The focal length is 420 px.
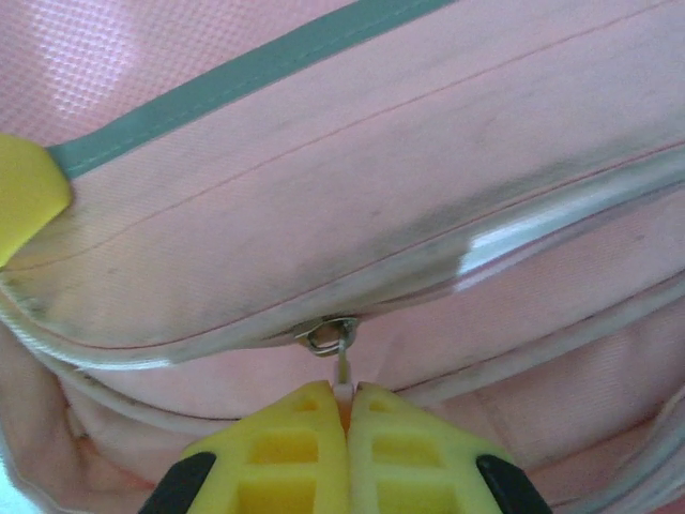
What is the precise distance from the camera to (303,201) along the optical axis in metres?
0.10

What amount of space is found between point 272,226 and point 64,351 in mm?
62

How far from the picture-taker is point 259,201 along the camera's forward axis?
0.10 metres

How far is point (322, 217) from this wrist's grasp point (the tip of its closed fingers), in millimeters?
45

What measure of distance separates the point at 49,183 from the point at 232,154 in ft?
0.14

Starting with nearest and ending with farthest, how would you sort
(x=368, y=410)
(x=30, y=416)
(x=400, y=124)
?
(x=368, y=410), (x=400, y=124), (x=30, y=416)

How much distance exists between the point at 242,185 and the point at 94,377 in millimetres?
75

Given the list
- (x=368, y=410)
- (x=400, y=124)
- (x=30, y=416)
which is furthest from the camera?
(x=30, y=416)

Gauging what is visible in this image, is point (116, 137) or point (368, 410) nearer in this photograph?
point (368, 410)

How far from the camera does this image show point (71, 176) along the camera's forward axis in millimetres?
103

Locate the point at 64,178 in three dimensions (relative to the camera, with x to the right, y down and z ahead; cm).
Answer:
(-6.8, -1.9, 10.3)

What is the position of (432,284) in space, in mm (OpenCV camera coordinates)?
(25, 8, 112)

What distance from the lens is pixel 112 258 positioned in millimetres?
105

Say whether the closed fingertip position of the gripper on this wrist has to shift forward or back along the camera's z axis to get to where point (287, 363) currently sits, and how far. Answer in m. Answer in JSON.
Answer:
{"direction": "forward", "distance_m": 0.031}

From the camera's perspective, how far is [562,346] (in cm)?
12.8

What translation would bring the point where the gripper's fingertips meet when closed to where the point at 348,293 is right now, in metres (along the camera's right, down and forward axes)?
(0.001, -0.024, 0.012)

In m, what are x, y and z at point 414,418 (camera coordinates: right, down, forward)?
(0.014, 0.029, 0.075)

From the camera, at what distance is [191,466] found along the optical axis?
0.06m

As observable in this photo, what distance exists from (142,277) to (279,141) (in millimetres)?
49

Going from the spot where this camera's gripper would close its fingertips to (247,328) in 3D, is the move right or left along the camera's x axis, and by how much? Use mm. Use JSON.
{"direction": "left", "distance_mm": 25}

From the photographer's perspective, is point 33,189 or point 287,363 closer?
point 33,189

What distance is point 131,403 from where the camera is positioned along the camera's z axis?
0.13 meters

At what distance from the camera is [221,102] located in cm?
10.1

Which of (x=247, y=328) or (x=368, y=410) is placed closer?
(x=368, y=410)

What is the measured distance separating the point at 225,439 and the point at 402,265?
0.189ft

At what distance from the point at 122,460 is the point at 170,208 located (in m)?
0.09

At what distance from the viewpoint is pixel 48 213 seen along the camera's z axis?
96 mm
